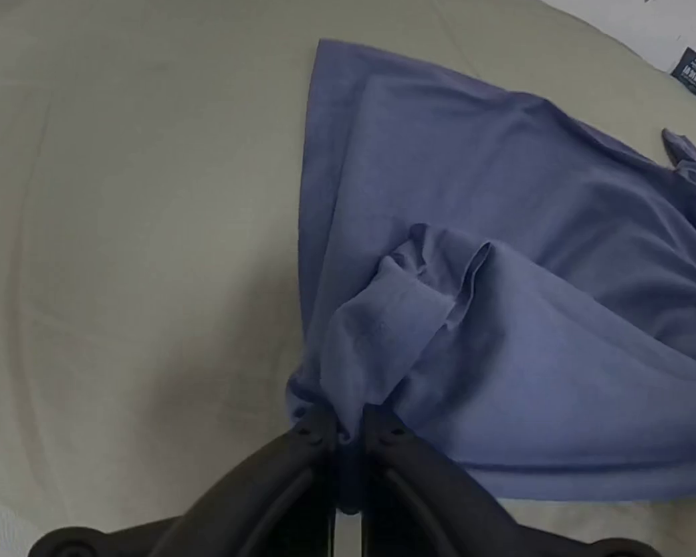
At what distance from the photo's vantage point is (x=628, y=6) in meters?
0.694

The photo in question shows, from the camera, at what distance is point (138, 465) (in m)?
0.128

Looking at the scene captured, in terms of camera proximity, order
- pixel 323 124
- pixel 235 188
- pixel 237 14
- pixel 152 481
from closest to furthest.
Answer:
1. pixel 152 481
2. pixel 235 188
3. pixel 323 124
4. pixel 237 14

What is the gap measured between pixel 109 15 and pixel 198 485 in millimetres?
459

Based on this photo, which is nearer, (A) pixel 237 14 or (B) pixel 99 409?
(B) pixel 99 409

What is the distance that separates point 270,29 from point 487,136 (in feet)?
0.792

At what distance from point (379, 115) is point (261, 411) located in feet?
0.647

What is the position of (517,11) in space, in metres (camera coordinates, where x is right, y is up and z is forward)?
(0.333, 0.518, 0.567)

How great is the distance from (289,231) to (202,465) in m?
0.123

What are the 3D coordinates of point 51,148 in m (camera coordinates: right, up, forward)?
(-0.203, 0.084, 0.197)

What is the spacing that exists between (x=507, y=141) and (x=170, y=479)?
0.287 metres

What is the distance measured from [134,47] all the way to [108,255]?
235mm

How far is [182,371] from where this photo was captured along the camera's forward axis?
15.2cm

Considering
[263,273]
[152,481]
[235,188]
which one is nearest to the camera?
[152,481]

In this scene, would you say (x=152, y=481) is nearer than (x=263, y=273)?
Yes

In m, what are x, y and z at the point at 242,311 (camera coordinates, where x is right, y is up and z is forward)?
(-0.049, -0.016, 0.172)

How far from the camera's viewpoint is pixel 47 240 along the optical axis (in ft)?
0.546

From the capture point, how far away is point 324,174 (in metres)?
0.222

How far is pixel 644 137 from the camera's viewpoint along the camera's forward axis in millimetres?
386

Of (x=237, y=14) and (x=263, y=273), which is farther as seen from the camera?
(x=237, y=14)

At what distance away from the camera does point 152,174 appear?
0.663ft

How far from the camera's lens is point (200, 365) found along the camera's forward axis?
15.5 cm

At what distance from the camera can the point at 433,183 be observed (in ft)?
0.712
